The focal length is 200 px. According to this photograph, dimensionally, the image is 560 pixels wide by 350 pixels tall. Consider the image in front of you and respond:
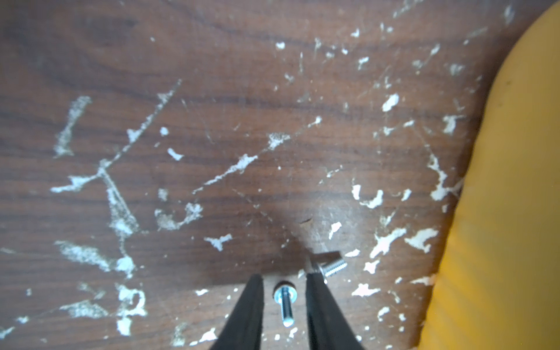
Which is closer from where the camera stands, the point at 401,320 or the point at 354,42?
the point at 354,42

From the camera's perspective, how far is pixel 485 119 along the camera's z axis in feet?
0.277

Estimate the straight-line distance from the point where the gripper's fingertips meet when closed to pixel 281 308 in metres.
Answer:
0.024

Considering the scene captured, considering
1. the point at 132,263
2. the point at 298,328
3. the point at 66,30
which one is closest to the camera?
the point at 66,30

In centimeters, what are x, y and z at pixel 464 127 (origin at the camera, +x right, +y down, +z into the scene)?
(8.4, -2.0, 9.0)

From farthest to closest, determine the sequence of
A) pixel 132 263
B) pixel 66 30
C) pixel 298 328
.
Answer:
pixel 298 328
pixel 132 263
pixel 66 30

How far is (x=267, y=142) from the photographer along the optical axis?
8.3 centimetres

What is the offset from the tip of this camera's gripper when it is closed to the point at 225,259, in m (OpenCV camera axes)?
(-0.028, -0.010, 0.001)

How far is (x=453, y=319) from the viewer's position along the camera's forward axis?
0.322ft

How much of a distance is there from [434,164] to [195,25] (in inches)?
4.57

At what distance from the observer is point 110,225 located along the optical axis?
0.283 feet

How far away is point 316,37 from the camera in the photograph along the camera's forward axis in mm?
75

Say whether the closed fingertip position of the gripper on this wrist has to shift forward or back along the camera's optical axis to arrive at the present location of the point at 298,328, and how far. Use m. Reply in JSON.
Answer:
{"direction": "forward", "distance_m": 0.018}

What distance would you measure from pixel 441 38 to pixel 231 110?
8.9 cm

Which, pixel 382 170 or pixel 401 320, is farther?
pixel 401 320

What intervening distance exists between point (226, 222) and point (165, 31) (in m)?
0.074

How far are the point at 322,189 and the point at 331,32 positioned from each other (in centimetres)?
6.0

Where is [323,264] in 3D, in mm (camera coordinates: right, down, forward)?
(22, 45, 103)

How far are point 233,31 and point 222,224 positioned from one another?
7.4 cm

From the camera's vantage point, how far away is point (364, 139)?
0.087 metres

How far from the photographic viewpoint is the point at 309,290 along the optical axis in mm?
86

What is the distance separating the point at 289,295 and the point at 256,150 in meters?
0.072

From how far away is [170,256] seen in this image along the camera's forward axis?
93 mm

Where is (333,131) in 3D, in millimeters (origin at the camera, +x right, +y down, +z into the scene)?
(22, -17, 85)

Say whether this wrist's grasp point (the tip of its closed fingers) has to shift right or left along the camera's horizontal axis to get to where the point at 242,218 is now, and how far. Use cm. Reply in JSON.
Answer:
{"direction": "left", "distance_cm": 1.8}

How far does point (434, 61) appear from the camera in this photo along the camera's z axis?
81mm

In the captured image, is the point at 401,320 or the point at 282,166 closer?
the point at 282,166
